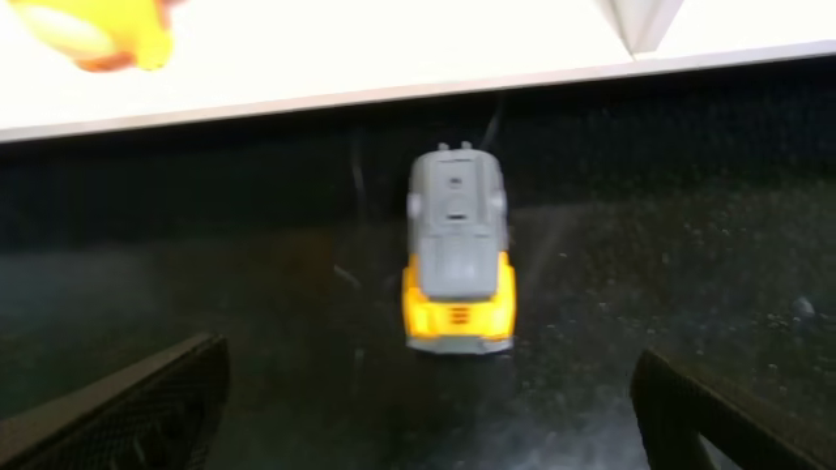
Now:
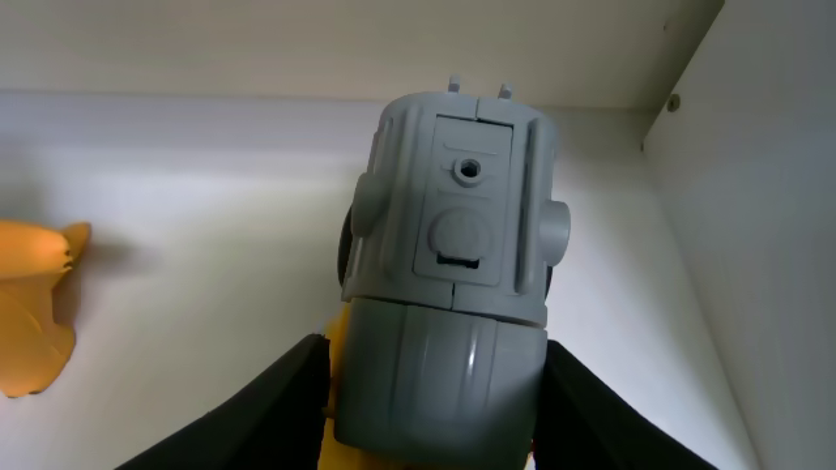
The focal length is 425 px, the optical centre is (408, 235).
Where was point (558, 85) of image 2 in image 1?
out of view
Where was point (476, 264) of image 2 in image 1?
moved
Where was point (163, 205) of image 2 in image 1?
out of view
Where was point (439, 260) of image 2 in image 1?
moved
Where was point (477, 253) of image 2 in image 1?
moved
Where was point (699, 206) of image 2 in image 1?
out of view
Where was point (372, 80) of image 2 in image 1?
out of view
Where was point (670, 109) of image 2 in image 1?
out of view
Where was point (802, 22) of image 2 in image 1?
out of view
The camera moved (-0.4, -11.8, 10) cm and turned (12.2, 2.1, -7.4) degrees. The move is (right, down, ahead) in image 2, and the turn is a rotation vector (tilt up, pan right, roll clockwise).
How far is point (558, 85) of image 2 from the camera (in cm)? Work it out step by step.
Match in image 1: out of view, so can't triangulate
Depth by eye ≈ 23.1 cm
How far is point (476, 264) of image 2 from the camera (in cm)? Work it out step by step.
Match in image 1: it moved, so can't triangulate
Depth by eye ≈ 8.5 cm
